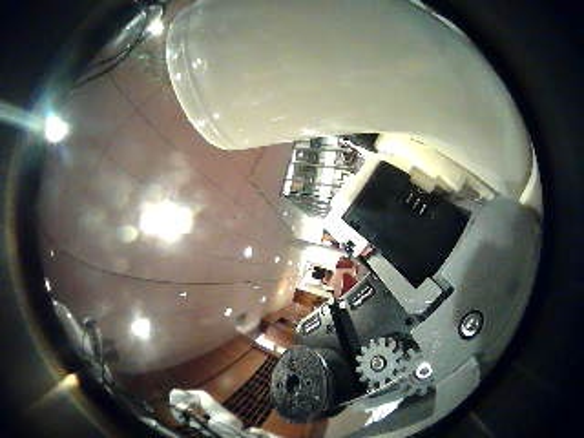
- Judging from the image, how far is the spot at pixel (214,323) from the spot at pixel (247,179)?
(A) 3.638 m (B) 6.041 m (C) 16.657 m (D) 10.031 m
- A
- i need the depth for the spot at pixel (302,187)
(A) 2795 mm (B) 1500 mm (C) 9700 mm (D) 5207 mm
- D
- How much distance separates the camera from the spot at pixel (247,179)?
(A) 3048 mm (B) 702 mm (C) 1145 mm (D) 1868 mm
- A
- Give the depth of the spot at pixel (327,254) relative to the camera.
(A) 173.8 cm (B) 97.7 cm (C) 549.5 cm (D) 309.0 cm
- C
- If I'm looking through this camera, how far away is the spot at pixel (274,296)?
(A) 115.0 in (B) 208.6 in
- B
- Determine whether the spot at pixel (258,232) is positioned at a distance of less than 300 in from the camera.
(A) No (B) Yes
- B
